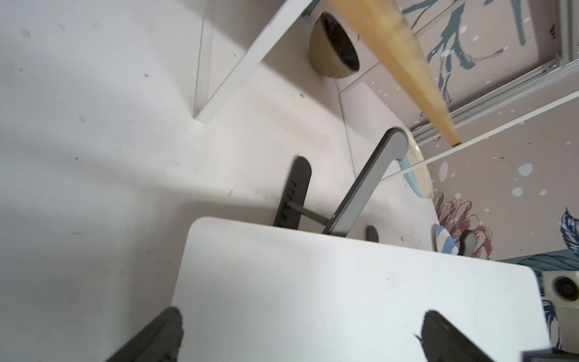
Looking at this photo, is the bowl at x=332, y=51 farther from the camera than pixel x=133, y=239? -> Yes.
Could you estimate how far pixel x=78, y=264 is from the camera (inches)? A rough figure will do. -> 6in.
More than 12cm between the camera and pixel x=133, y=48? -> Yes.
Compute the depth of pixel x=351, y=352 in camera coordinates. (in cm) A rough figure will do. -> 15cm.
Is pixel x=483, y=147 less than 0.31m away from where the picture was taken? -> No.
